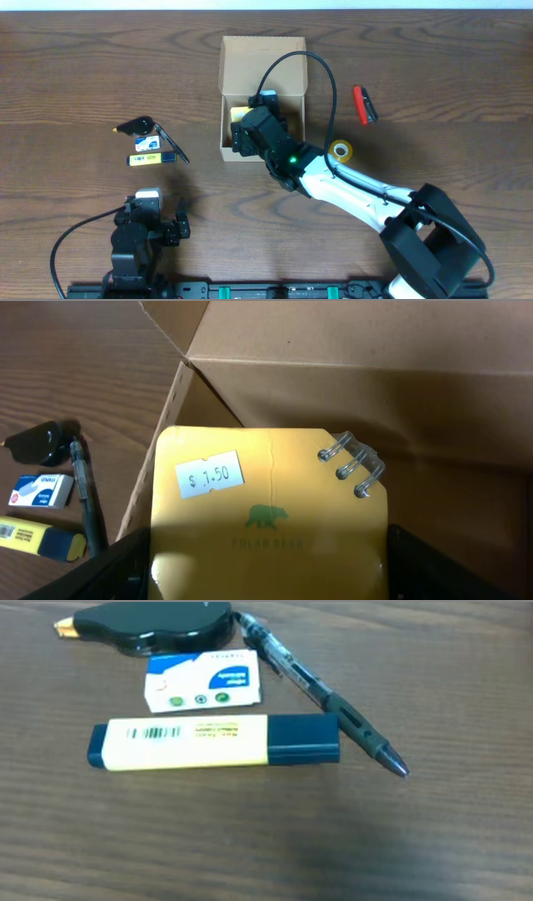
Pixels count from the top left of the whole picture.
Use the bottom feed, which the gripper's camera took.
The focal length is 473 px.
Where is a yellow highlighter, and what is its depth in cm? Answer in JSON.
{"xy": [211, 741], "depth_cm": 21.5}
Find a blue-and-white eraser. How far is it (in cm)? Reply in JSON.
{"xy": [199, 681], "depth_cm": 23.3}
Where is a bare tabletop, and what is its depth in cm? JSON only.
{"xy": [289, 877], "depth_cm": 19.9}
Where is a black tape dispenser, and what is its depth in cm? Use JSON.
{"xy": [159, 615], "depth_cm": 25.5}
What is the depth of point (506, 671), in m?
0.265
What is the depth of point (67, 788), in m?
0.218
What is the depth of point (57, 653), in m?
0.262
